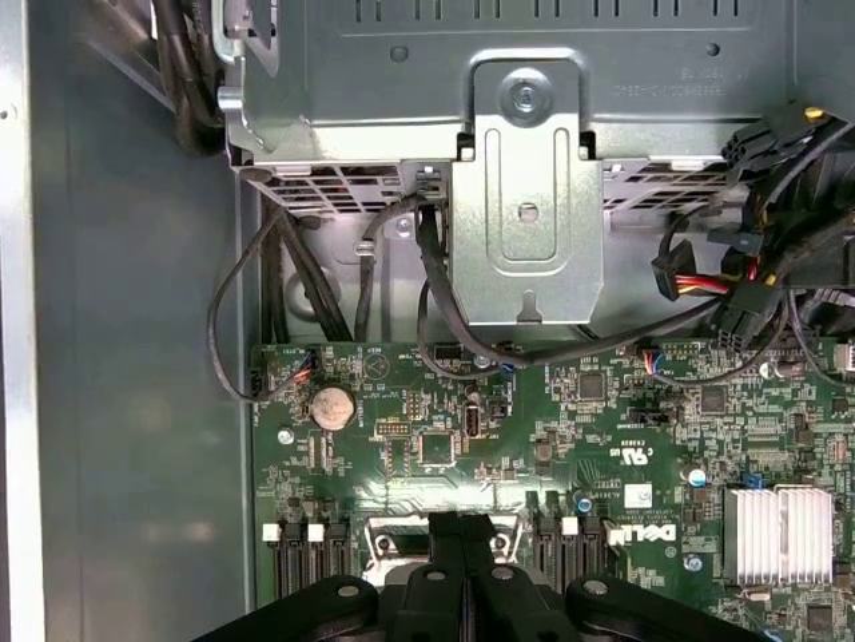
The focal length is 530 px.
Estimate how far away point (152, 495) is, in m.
0.169
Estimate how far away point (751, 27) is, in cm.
16.6
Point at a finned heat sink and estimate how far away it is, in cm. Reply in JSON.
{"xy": [782, 528], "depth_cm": 24.2}
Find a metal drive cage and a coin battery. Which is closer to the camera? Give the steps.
Metal drive cage: pixel (528, 173), depth: about 16.8 cm
Coin battery: pixel (330, 405), depth: about 24.7 cm
Compare the depths: 16.8 < 24.7
Closer to the camera: metal drive cage
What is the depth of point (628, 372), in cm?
25.1
